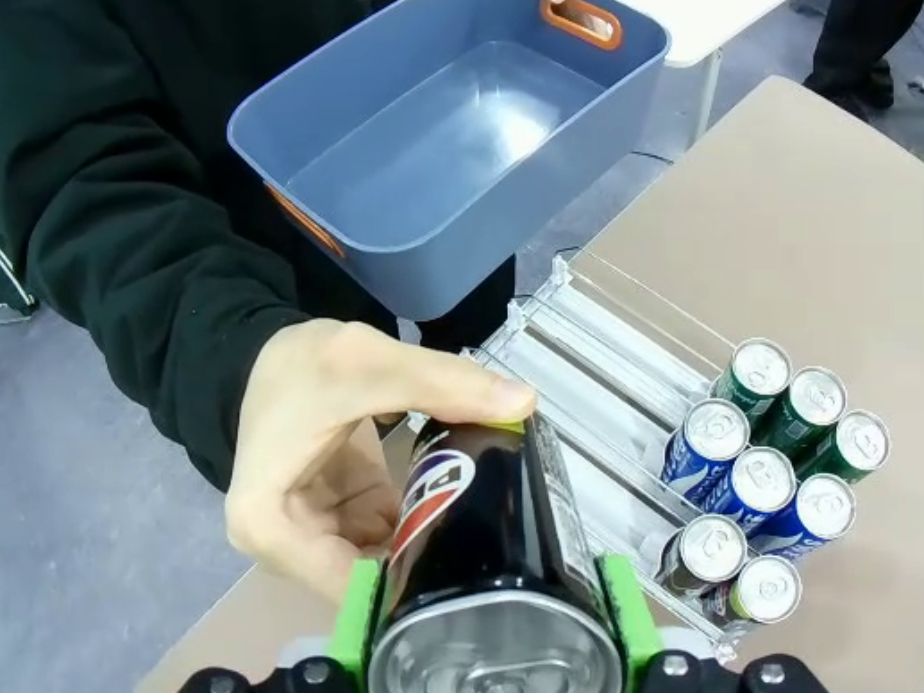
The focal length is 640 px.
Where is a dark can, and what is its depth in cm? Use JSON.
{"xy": [495, 661], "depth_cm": 11.0}
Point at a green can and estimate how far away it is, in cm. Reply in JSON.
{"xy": [856, 447], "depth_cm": 45.7}
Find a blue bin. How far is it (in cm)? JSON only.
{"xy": [435, 133], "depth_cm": 48.5}
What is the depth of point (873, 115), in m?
2.048
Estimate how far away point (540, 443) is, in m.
0.172
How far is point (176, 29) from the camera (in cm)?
40.4
